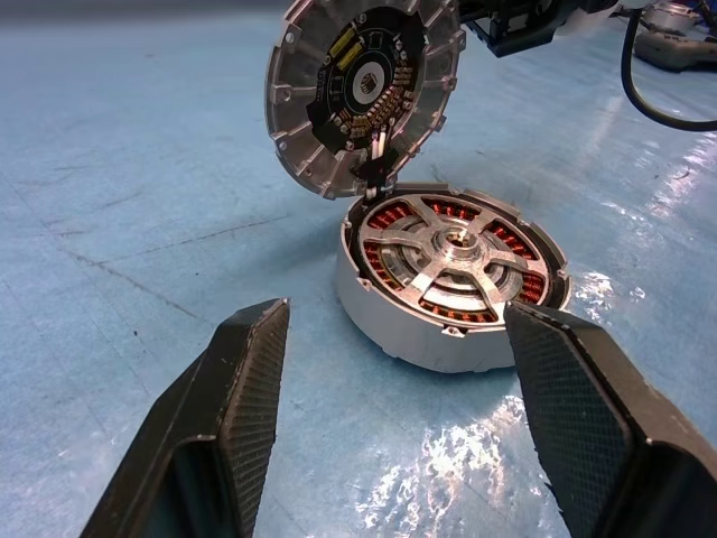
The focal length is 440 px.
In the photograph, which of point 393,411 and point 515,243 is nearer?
point 393,411

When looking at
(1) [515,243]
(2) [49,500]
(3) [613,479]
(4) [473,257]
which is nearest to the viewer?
(3) [613,479]

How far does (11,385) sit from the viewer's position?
0.142 m

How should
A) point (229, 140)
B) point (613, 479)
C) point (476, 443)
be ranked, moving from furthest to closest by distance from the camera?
point (229, 140), point (476, 443), point (613, 479)

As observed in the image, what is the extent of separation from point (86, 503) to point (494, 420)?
0.429 ft

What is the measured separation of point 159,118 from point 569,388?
0.954ft

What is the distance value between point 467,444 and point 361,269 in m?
0.072

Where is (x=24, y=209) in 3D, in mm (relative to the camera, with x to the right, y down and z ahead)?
(-156, -30, 203)

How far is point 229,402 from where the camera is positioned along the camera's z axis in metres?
0.067

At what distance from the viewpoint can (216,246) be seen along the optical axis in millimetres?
205

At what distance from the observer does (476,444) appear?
0.153 metres

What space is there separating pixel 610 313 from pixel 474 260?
0.090 metres

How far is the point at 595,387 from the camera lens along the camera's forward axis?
0.226ft

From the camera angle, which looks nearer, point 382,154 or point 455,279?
point 455,279

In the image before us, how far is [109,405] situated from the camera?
143mm

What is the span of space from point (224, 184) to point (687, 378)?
24.2 cm

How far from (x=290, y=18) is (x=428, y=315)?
107 mm

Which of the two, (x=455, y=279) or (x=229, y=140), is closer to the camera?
(x=455, y=279)

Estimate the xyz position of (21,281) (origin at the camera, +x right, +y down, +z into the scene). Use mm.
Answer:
(-133, 4, 173)

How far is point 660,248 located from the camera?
0.268m

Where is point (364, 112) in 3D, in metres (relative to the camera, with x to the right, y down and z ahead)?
(0.002, -0.066, 0.183)

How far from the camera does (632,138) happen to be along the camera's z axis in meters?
0.400

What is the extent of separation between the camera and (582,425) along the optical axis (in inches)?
2.83
